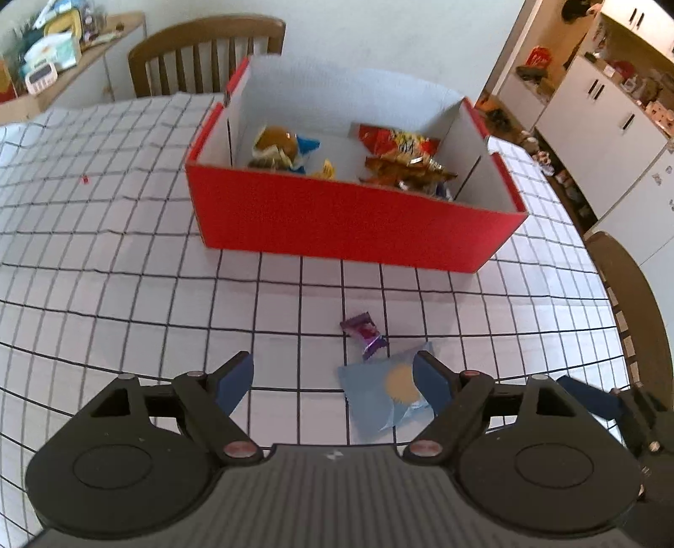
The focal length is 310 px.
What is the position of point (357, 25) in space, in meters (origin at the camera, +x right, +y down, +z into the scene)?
(0.079, -0.851, 0.795)

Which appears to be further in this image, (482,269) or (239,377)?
(482,269)

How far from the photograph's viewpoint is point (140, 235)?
27.7cm

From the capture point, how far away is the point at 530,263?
1.159ft

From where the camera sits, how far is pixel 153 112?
378mm

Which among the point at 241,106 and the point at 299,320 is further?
the point at 241,106

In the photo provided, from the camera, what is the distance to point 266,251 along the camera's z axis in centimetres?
28.8

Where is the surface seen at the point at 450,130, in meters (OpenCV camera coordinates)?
(0.158, -0.204, 0.372)

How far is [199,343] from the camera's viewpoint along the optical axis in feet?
0.79

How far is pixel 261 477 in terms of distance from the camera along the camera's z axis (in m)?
0.05

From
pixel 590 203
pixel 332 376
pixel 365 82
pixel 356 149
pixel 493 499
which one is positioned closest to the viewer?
pixel 493 499

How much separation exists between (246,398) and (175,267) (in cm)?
13.8

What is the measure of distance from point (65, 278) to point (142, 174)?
155 millimetres

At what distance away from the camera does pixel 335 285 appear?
289 millimetres

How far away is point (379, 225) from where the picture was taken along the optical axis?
0.25 m

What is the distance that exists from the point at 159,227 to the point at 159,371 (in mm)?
149

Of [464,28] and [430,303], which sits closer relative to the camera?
[430,303]

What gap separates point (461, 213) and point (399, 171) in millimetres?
123

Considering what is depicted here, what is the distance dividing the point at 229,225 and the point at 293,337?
10.7cm

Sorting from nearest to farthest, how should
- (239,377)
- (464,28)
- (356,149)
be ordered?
(239,377) → (356,149) → (464,28)

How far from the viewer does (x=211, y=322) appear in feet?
0.82

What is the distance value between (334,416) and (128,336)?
0.613 ft

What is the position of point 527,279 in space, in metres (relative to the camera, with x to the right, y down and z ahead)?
(0.241, -0.002, 0.339)
